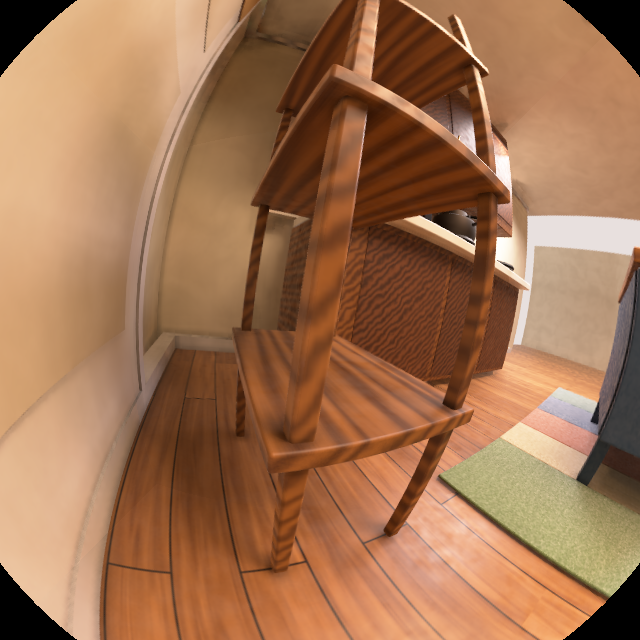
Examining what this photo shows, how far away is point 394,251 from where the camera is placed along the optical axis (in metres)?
1.134

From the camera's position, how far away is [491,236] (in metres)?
0.302

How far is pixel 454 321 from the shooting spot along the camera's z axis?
143.7 centimetres

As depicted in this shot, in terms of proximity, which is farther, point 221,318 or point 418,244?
point 221,318

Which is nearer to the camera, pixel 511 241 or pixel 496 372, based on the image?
pixel 496 372

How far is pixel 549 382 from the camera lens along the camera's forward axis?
5.864 ft

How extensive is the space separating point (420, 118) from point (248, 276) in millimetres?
569

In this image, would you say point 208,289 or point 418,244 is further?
point 208,289

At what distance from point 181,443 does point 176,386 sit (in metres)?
0.418

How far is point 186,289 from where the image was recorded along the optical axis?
1.441 metres

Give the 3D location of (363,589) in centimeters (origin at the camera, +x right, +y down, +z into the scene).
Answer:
(8.6, 53.1, 25.6)

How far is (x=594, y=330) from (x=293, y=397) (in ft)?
24.079

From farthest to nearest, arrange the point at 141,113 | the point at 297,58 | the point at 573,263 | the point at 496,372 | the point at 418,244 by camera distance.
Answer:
the point at 573,263 → the point at 496,372 → the point at 297,58 → the point at 418,244 → the point at 141,113

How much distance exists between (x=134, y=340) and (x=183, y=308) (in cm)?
88.2

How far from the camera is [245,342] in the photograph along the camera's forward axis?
0.565 m

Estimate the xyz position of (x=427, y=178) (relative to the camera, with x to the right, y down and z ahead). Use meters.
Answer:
(0.176, -0.232, 0.324)

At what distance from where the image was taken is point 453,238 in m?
1.141

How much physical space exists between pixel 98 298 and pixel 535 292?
792.7 cm

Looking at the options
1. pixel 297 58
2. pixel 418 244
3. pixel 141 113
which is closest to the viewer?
pixel 141 113

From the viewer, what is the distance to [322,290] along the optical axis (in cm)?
20.7

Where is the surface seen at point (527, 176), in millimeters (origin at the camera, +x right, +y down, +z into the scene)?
(3232, -2235, 2299)

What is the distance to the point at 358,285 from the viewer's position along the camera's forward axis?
3.590ft

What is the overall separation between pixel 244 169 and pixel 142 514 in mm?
1863
